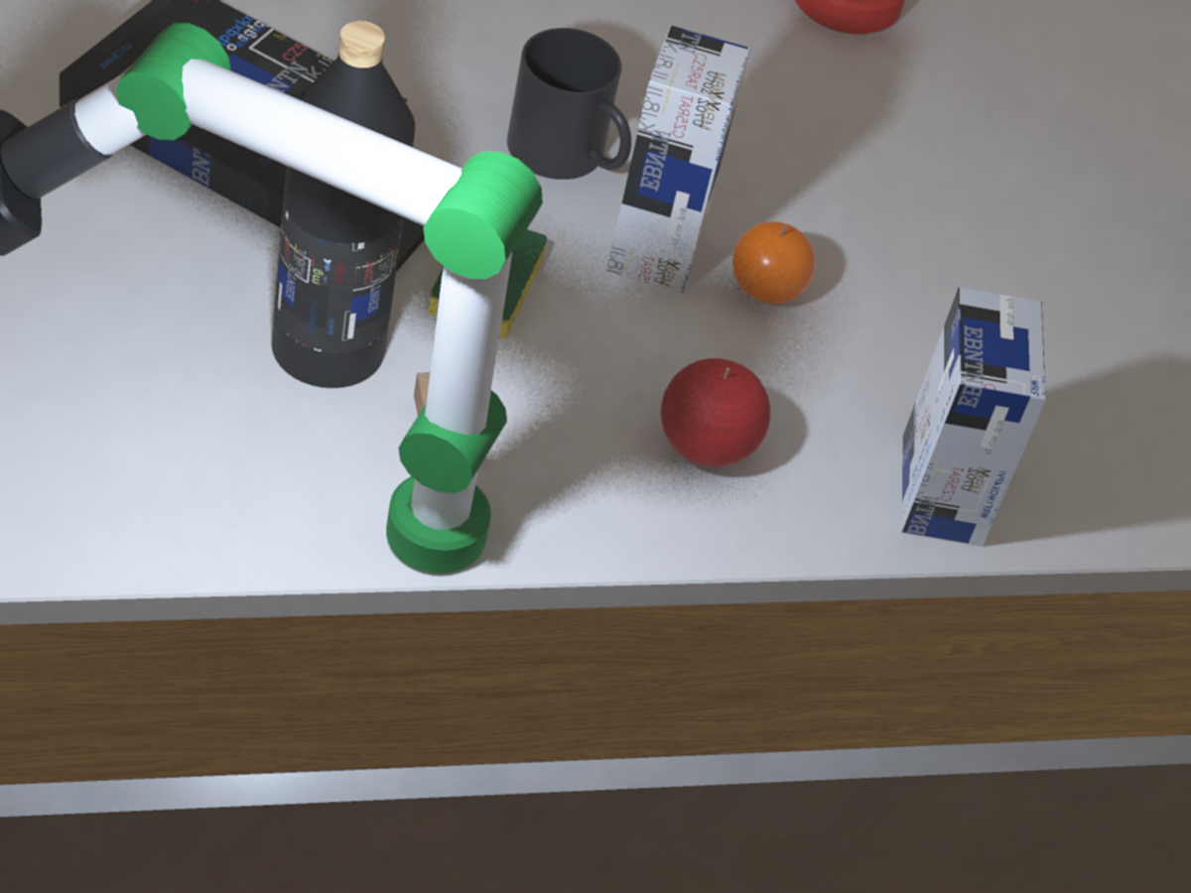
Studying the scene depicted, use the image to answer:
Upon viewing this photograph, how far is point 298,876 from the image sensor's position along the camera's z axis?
1.436 m

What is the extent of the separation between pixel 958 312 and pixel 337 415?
1.541ft

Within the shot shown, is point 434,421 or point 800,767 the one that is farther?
point 434,421

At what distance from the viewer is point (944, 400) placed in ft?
5.985

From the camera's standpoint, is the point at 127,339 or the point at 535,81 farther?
the point at 535,81

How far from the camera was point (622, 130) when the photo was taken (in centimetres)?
204.6

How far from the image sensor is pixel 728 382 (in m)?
1.872

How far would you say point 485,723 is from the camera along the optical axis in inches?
108.85

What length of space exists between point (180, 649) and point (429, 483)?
109.7 centimetres

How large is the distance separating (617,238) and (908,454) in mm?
294

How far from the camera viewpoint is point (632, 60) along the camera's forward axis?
222.0 centimetres

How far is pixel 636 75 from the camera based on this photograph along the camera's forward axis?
7.240 feet

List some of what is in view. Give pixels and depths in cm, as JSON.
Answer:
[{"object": "bottle", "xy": [340, 234], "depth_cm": 178.8}]

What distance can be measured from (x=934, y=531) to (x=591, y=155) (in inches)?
17.58

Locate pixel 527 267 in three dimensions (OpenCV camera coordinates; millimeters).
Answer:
(-54, -142, 1990)

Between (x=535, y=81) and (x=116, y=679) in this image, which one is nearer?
(x=535, y=81)

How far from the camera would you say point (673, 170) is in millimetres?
1944

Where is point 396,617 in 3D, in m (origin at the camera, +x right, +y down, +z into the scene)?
(-0.225, 0.194, 2.841)
